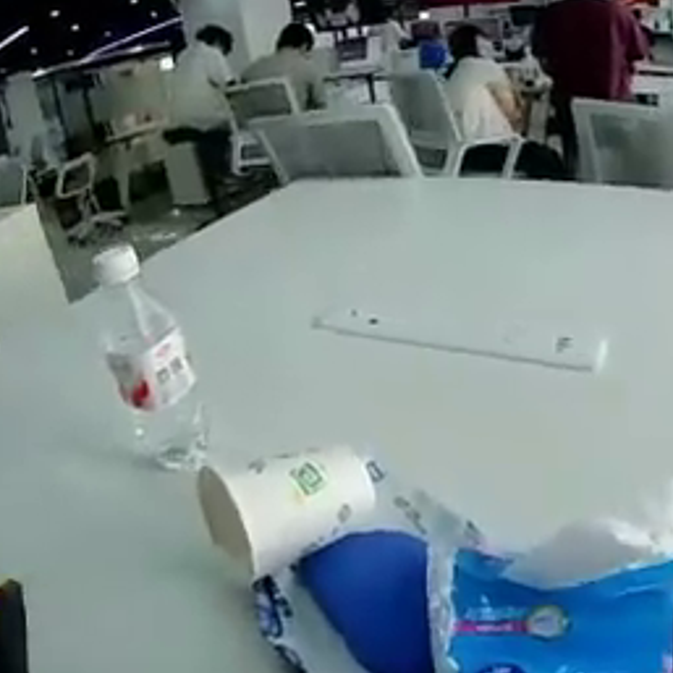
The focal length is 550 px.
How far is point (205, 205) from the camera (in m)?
3.947
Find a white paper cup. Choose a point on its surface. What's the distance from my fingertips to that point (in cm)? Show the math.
Where the fingertips would meet: at (383, 568), depth ≈ 12.8 cm
White paper cup: at (276, 509), depth ≈ 27.4 cm
Ahead = object depth − fingertip depth = 27.4 − 12.8 = 14.6 cm
Right of the fingertips ≈ -4.3 cm
Down from the fingertips ≈ 3.0 cm
Total distance = √(ahead² + right² + down²) = √(14.6² + (-4.3)² + 3.0²) = 15.5 cm
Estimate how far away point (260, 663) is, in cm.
27.0
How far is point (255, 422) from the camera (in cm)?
47.0
